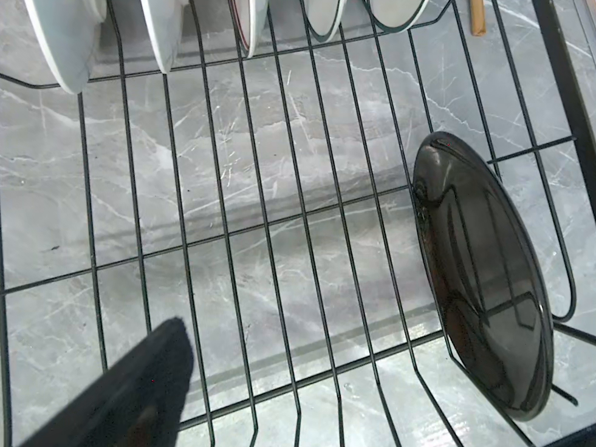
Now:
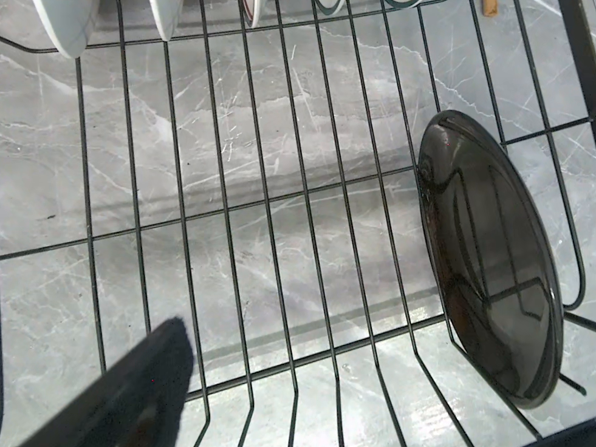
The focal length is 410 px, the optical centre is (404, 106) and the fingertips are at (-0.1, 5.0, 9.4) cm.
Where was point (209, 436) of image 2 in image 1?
out of view
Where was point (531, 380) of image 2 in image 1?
[526, 392]
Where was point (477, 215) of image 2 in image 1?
[472, 231]
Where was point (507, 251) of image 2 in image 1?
[502, 265]
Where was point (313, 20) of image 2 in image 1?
[307, 46]
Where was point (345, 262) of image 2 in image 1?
[344, 282]
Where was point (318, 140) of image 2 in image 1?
[314, 163]
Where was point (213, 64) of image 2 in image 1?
[211, 92]
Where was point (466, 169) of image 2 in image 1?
[459, 185]
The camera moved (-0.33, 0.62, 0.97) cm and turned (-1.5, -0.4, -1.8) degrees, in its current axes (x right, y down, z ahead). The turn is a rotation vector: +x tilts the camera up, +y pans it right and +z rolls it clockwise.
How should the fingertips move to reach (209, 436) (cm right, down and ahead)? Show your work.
In image 1: out of view, so can't triangulate
Depth by eye ≈ 26.4 cm
Right of the camera ≈ -12.5 cm
Down from the camera ≈ 20.0 cm
From the fingertips = (right, down, depth) - fingertips = (-12.5, 20.0, 26.4) - (-0.1, 5.0, 9.4) = (-12.4, 15.0, 17.0) cm
Between the fingers? no
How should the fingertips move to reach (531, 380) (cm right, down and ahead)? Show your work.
In image 1: (526, 392)
Lens distortion: small
With the camera's turn undone = (526, 392) rotated by (1.5, 0.4, 1.8) degrees = (518, 381)
Parallax in x = 518 - 531 = -13 px
Pixels from centre = 518 - 404 = 114 px
Depth = (focal length · move right - pixels from centre · move ahead) / parallax = (410 · (-0.33) - 114 · 0.97) / (-13) = (-135.3 - 110.58) / (-13) = -245.88 / (-13) = 18.9 cm
Right of the camera ≈ 5.9 cm
Down from the camera ≈ 11.9 cm
From the fingertips = (right, down, depth) - fingertips = (5.9, 11.9, 18.9) - (-0.1, 5.0, 9.4) = (6.0, 6.9, 9.5) cm
Between the fingers? no
